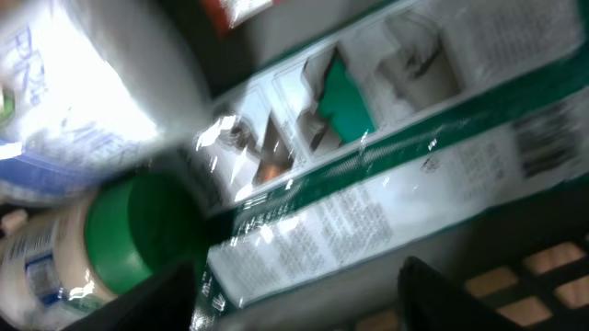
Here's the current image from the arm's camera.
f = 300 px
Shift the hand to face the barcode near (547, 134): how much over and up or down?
That's 5.3 in right and 0.7 in up.
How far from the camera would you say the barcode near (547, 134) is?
6.3 in from the camera.
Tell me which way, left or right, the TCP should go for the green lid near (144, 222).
Left, no doubt.
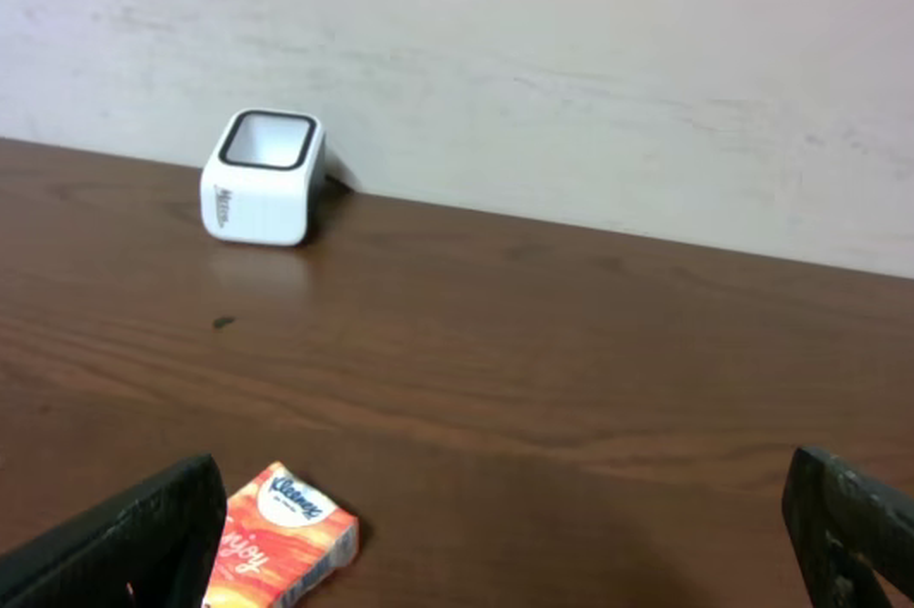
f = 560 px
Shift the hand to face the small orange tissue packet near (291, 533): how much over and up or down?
That's 3.3 in left and 4.3 in down.
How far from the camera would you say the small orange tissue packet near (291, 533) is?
8.8 in from the camera.
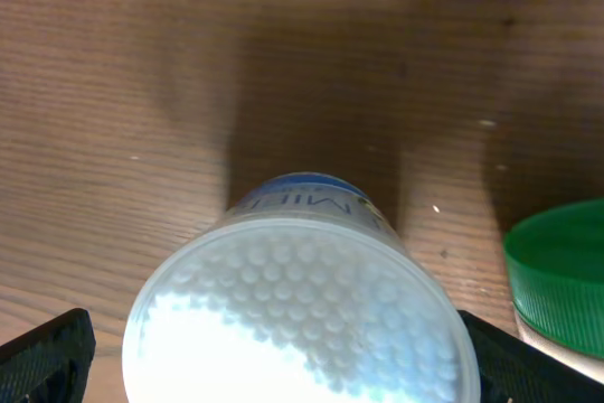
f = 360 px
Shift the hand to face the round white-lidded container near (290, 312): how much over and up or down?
That's 0.2 in right and 0.7 in up.
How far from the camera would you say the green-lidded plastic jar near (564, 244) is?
4.4 in from the camera.
